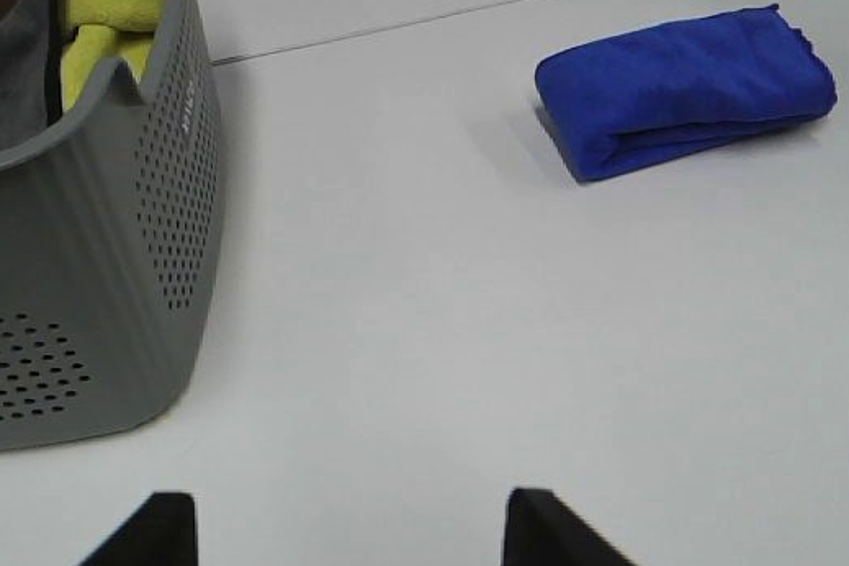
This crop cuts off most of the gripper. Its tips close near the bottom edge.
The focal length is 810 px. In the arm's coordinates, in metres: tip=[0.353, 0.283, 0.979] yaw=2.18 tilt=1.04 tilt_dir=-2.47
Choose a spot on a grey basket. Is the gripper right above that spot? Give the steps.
Grey basket: at (74, 306)
Where the gripper would land: below the picture
Error right in the picture ≈ -0.137 m
Error up in the picture ≈ 0.190 m
Picture right, in the arm's axes = (cos(yaw), sin(yaw)) = (cos(2.18), sin(2.18)) = (-0.572, 0.820)
Picture up, in the arm's axes = (-sin(yaw), cos(yaw)) = (-0.820, -0.572)
Move = error right × picture right + error up × picture up = -0.137 × (-0.572, 0.820) + 0.190 × (-0.820, -0.572) = (-0.077, -0.221) m
New position = tip + move = (0.353, 0.283) + (-0.077, -0.221) = (0.276, 0.062) m
Distance to move = √((-0.077)² + (-0.221)²) = 0.234 m
Lined up (within 0.02 m)? 0.234 ≥ 0.02, so no
